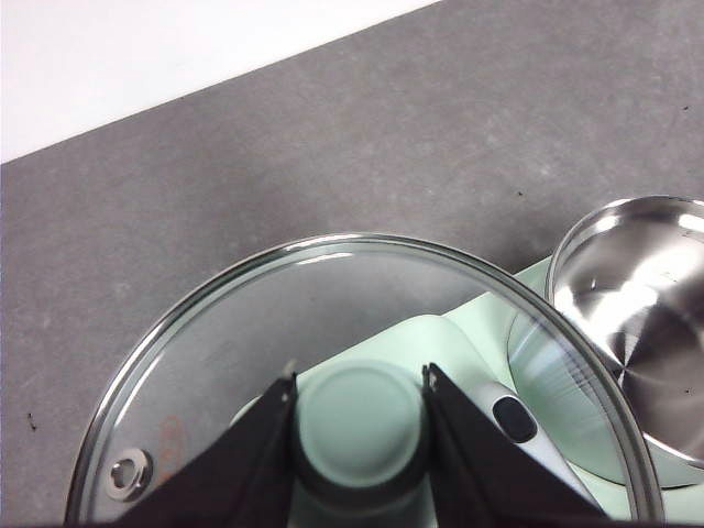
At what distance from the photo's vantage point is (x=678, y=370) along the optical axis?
343 millimetres

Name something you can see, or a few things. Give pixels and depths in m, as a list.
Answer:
- small steamer (644, 319): 0.349 m
- lid (221, 331): 0.169 m

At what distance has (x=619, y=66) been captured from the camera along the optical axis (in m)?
0.562

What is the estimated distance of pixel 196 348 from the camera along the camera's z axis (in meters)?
0.165

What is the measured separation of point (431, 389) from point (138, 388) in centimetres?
9.8

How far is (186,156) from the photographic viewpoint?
505 millimetres

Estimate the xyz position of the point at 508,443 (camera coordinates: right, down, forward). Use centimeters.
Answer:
(2.5, 3.0, 8.4)

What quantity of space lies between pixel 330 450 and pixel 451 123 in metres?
0.479

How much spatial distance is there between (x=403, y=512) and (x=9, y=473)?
0.385 meters

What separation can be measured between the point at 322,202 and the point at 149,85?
217 millimetres

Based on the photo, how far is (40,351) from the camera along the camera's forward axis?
405 mm

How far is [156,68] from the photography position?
49.5cm

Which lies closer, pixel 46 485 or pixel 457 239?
pixel 46 485

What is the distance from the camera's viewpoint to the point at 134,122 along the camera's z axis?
0.529m

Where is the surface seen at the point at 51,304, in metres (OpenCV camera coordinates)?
(-0.262, 0.034, 0.426)

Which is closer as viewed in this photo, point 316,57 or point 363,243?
point 363,243

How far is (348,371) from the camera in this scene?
102 mm

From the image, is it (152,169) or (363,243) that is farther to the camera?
(152,169)
